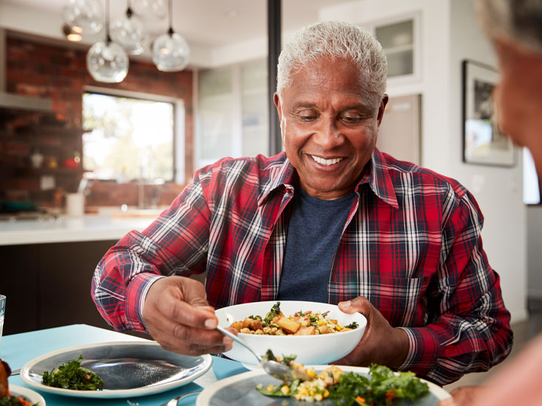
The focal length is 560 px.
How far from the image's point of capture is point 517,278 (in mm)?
4970

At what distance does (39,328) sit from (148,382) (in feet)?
7.15

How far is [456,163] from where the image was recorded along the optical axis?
171 inches

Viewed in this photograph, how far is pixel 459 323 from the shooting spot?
4.18 feet

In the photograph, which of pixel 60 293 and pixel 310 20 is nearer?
pixel 60 293

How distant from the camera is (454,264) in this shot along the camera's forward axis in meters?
1.34

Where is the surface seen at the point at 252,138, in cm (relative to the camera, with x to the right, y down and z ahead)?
(-22, -74, 645)

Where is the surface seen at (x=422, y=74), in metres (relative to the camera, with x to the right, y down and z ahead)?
(1.19, -1.00, 4.38)

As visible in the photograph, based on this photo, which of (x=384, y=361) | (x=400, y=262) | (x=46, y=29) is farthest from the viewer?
(x=46, y=29)

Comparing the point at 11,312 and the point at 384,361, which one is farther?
the point at 11,312

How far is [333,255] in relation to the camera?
1359mm

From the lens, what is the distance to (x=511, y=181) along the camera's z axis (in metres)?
4.95

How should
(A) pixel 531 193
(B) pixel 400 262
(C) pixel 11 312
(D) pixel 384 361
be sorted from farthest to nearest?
(A) pixel 531 193, (C) pixel 11 312, (B) pixel 400 262, (D) pixel 384 361

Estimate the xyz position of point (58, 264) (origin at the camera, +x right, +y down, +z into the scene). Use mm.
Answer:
(-1091, 315, 2869)

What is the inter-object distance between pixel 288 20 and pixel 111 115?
2309 mm

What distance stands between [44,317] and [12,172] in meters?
3.06

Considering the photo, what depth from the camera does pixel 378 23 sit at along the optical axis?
4.59 m

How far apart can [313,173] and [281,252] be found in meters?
0.21

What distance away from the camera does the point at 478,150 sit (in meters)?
4.52

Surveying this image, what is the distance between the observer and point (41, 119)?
563 cm

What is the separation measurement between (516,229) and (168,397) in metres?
4.76

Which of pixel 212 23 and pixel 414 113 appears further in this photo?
pixel 212 23

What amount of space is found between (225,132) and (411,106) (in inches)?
112
